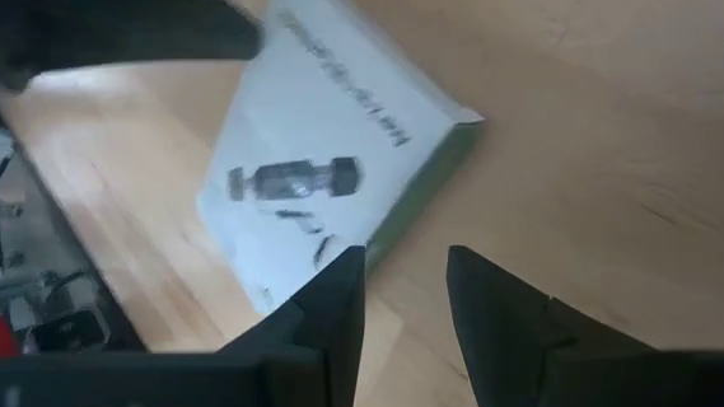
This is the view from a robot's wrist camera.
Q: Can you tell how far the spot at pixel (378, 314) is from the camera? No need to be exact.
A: About 15 centimetres.
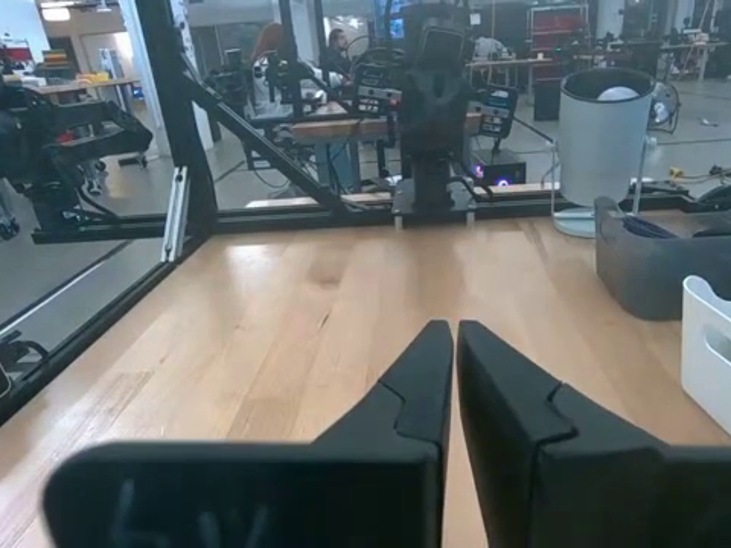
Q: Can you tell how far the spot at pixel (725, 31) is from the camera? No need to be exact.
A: About 342 centimetres.
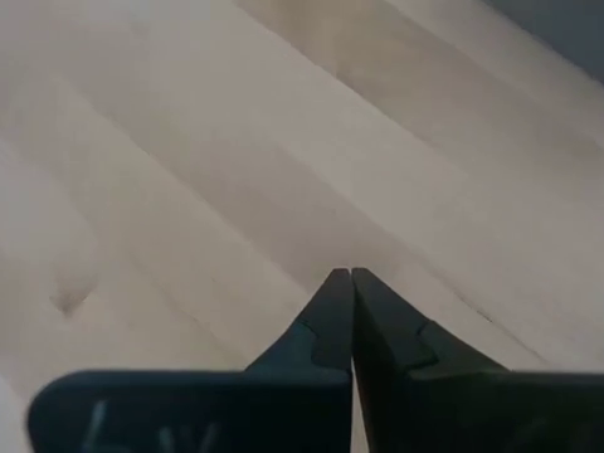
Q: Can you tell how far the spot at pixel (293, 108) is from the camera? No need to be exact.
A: About 21 centimetres.
